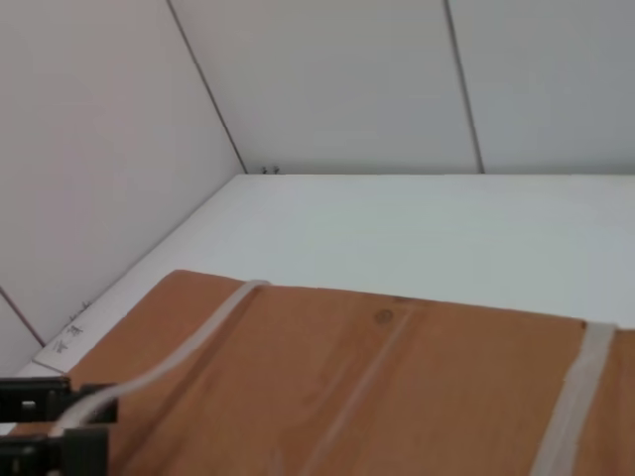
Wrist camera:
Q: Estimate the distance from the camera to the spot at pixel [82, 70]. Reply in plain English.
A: Close to 80.6 centimetres.
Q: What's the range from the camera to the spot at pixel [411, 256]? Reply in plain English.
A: Around 62.3 centimetres.
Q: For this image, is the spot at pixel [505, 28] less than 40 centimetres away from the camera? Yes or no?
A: no
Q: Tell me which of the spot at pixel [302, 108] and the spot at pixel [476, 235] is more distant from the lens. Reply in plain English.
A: the spot at pixel [302, 108]
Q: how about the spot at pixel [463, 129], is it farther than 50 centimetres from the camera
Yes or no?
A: yes
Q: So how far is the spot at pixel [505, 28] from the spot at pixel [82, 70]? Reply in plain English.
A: Straight line: 54.3 centimetres.
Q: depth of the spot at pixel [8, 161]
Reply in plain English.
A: Depth: 74.8 centimetres.
